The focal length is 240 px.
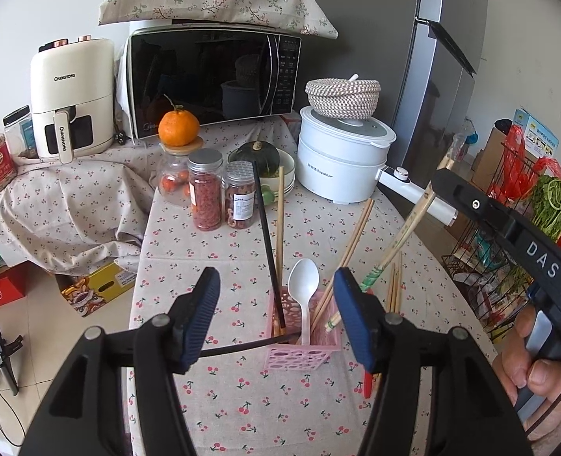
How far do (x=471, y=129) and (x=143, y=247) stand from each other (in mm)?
2905

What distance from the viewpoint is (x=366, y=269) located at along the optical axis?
42.6 centimetres

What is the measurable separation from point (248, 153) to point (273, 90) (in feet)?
0.78

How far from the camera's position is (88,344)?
0.185ft

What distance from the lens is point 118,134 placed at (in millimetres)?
478

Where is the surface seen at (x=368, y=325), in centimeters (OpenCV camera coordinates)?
(3.3, 3.7, 8.2)

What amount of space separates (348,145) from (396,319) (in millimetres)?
425

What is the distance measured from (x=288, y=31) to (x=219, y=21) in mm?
194

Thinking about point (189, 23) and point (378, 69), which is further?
point (378, 69)

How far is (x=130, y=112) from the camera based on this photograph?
0.41m

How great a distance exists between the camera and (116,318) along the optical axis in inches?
21.78

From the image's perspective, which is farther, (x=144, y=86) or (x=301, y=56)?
(x=301, y=56)

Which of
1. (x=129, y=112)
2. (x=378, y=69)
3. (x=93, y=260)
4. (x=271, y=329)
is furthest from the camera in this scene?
(x=378, y=69)

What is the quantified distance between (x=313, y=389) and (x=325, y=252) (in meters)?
0.25

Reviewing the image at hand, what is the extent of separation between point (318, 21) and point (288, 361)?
715 mm

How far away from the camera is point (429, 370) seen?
0.27 m

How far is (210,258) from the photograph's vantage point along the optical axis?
39.7cm

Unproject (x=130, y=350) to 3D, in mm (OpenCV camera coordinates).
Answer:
(-53, 45, 66)

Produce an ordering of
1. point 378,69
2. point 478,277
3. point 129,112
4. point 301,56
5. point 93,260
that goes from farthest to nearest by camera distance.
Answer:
point 301,56, point 378,69, point 93,260, point 478,277, point 129,112

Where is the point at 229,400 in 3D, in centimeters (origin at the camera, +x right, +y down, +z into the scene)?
(-6.0, 21.2, 23.7)

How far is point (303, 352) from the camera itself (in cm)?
23.0

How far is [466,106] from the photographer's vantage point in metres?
0.86

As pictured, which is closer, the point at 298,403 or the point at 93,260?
the point at 298,403
